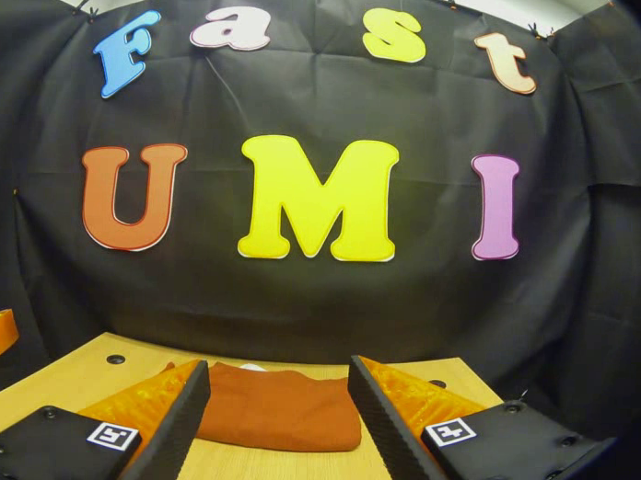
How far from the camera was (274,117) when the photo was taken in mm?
635

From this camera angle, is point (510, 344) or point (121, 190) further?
point (510, 344)

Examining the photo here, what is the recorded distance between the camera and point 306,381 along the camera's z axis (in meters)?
0.664

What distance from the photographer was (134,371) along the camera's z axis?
578mm

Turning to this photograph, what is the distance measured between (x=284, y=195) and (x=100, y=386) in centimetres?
69.5

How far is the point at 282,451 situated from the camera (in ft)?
1.292

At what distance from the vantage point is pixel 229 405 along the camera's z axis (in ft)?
1.707

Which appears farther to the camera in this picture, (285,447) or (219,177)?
(219,177)

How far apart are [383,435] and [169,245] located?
2.141 feet

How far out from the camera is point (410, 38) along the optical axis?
709 mm

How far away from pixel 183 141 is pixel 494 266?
90.1cm

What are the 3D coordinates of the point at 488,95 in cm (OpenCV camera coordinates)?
(56.7, -51.5, 73.7)

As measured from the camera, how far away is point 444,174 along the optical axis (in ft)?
2.336

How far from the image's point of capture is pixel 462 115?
0.725 m

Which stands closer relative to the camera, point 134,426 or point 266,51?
point 134,426

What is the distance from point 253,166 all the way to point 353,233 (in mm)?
283

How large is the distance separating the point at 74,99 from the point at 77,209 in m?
0.370

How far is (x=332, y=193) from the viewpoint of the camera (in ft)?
2.177

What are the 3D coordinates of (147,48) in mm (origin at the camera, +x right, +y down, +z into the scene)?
(-449, -604, 542)

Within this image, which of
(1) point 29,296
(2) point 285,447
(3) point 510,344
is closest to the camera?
(2) point 285,447

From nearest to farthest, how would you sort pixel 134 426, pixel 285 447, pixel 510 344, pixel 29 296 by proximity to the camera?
pixel 134 426, pixel 285 447, pixel 29 296, pixel 510 344

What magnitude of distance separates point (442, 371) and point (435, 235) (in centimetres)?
44.7

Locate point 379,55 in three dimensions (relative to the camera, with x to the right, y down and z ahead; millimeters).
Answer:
(197, -603, 696)
